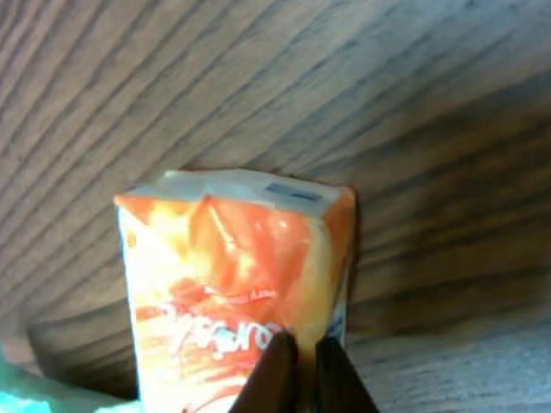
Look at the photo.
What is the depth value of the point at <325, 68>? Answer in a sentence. The point at <325, 68> has a depth from the camera of 9 cm.
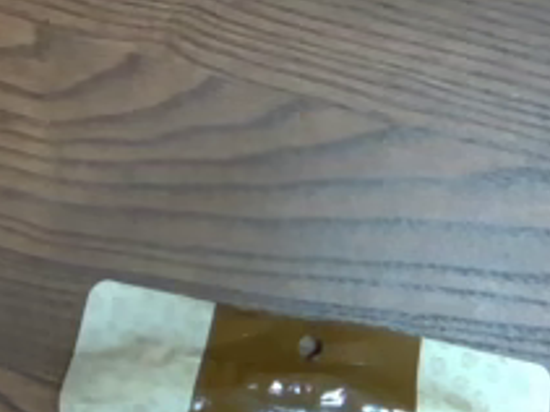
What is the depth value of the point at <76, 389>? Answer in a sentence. The point at <76, 389> has a depth from the camera of 29 cm.
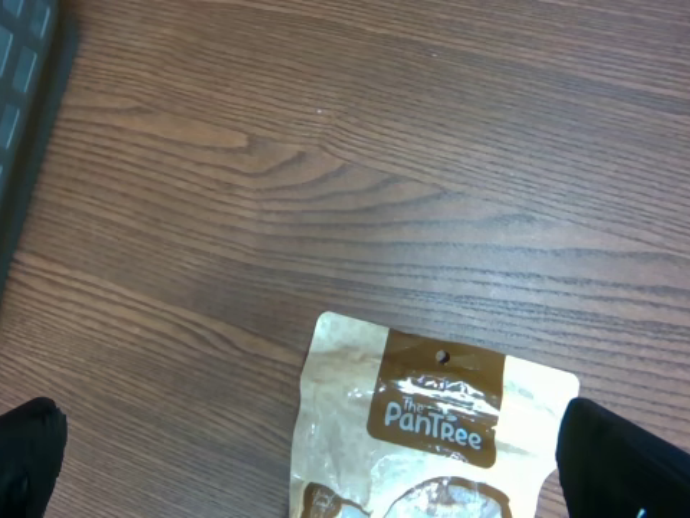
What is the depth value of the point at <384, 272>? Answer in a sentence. The point at <384, 272> has a depth from the camera of 30 cm.
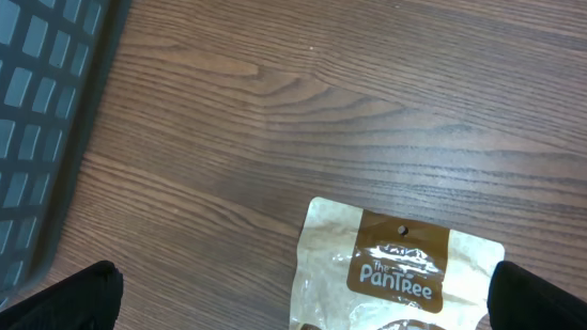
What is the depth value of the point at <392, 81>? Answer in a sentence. The point at <392, 81> has a depth from the camera of 29 cm.
